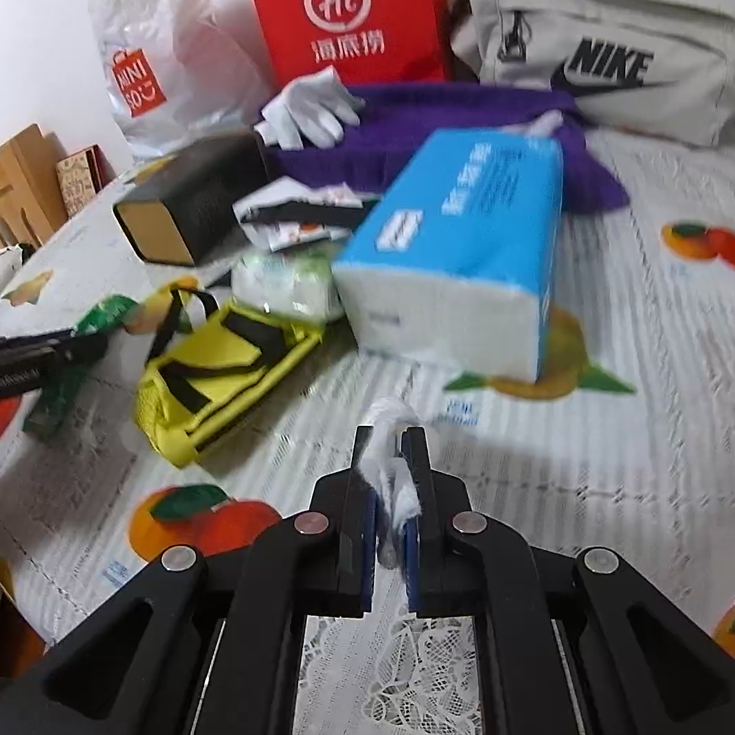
Listing them right to left as the camera sees them, which should I name first, the white glove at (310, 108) or the blue tissue pack? -> the blue tissue pack
Pushing the grey Nike bag at (647, 65) from its right side in the image, would it travel toward the middle or the edge of the photo? -> the middle
Does a push to the left in the image carry the blue tissue pack away from or toward the white glove? -> toward
To focus on the blue tissue pack instead of the white glove, should a photographer set the lens nearer or farther? -> nearer
Which side should I shove the grey Nike bag at (647, 65) from, left or right, so it slides out of the frame across the closer side edge? -> left
